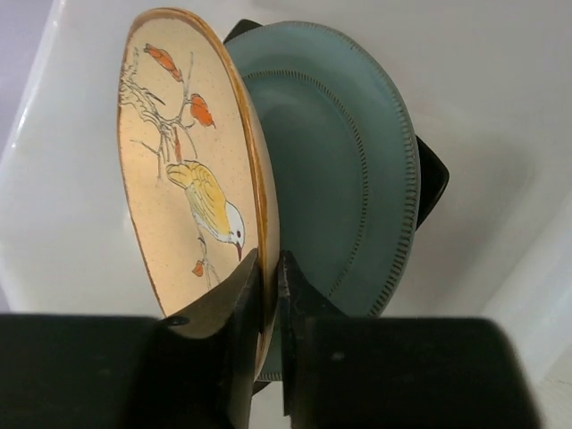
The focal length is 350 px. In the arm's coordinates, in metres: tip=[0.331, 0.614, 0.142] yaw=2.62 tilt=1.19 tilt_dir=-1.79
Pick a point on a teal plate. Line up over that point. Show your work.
Teal plate: at (340, 136)
Where the gripper would land: (323, 265)
Gap right in the image ≈ 0.016 m
Gap up in the image ≈ 0.066 m
Image right, in the arm's axes = (cos(yaw), sin(yaw)) = (cos(2.62), sin(2.62)) = (-0.867, 0.498)
Image up, in the arm's axes = (-sin(yaw), cos(yaw)) = (-0.498, -0.867)
Move = gap right × image right + gap up × image up = 0.016 × (-0.867, 0.498) + 0.066 × (-0.498, -0.867) = (-0.047, -0.049) m
New position = tip + move = (0.331, 0.614) + (-0.047, -0.049) = (0.284, 0.565) m
Length of the move = √((-0.047)² + (-0.049)²) = 0.068 m
Lined up before the move (within 0.02 m)? 0.068 ≥ 0.02, so no
